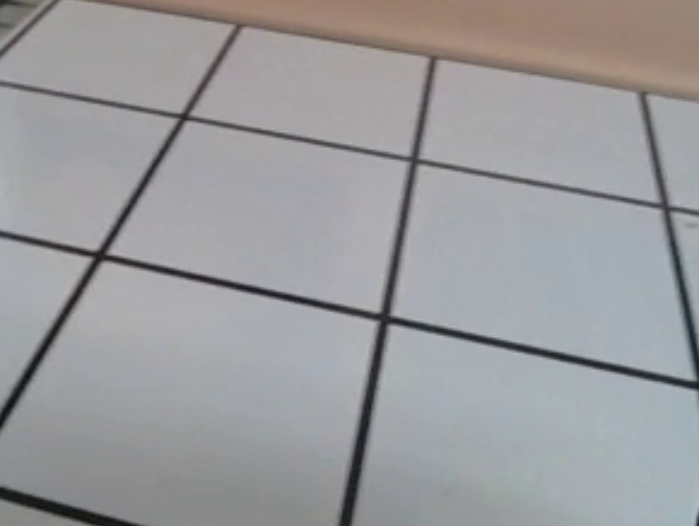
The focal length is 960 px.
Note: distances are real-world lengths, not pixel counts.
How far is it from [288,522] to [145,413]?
0.05 metres

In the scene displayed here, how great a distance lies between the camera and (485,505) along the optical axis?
0.27 metres

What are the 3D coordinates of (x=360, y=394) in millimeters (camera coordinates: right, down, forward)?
(3, 39, 293)

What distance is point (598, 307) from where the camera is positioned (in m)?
0.34

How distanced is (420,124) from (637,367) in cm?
15.1

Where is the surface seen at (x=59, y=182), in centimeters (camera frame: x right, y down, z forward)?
(-11.1, -3.1, 35.5)

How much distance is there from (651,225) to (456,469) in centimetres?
15.5

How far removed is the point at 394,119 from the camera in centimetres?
42.4

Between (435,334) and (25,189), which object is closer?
(435,334)

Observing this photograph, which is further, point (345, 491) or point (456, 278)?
point (456, 278)

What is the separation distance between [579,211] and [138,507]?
214 mm

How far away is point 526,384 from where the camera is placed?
307 mm

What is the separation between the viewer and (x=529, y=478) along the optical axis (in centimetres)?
27.8

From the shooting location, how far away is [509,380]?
0.31 metres

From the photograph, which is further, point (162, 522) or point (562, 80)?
point (562, 80)

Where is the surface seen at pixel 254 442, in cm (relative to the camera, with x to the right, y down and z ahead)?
(-2.7, 5.0, 27.2)

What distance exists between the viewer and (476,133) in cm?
42.3

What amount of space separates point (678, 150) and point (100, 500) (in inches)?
11.72

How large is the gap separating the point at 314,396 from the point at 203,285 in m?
0.06

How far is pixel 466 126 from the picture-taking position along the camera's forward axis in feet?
1.40

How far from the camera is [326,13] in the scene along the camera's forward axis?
51.6cm

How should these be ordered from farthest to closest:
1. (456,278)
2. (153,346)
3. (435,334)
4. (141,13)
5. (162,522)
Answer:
(141,13) → (456,278) → (435,334) → (153,346) → (162,522)

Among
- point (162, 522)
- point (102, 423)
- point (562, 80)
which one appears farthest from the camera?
point (562, 80)
